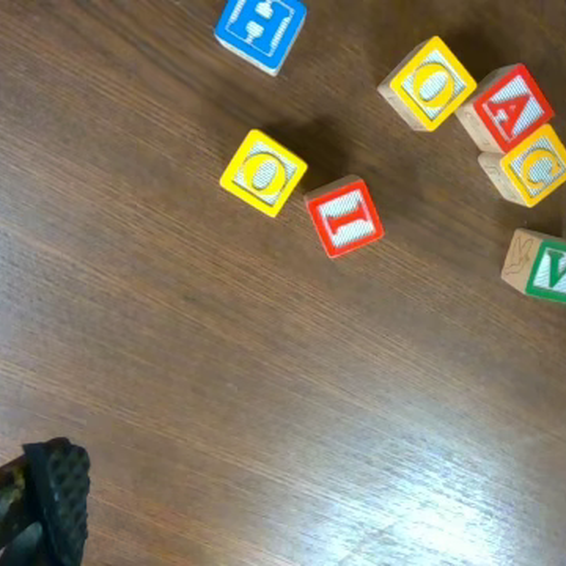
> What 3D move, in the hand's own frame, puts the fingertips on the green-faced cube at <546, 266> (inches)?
Shift 4.2 in to the right, 1.4 in down and 6.7 in forward.
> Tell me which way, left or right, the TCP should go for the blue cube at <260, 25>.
Left!
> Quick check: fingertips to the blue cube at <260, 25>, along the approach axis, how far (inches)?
That'd be 6.8 in.
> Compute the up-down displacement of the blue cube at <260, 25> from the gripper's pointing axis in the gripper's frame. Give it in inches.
I'd say 3.0 in up.
